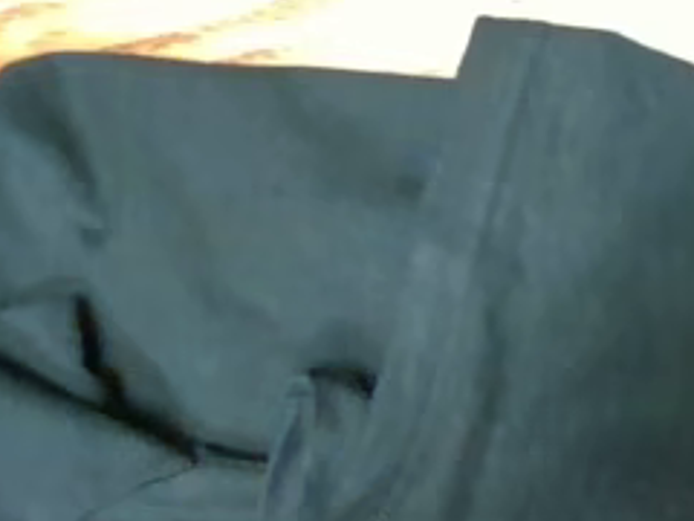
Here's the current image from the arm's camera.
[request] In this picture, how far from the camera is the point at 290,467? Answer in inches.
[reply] 11.3
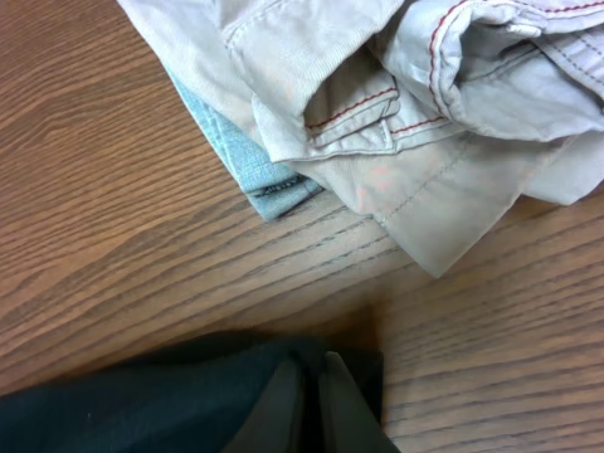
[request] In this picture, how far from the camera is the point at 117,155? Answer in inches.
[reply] 9.9
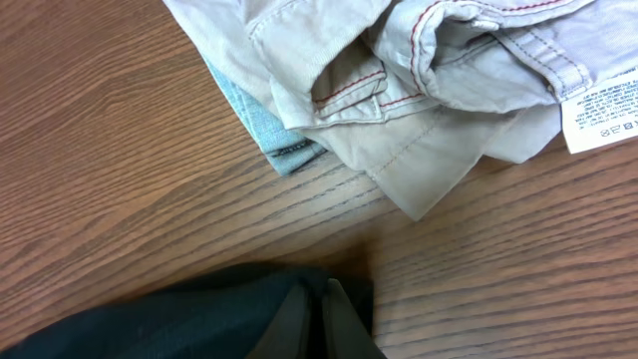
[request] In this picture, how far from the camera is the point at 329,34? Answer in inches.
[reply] 4.5
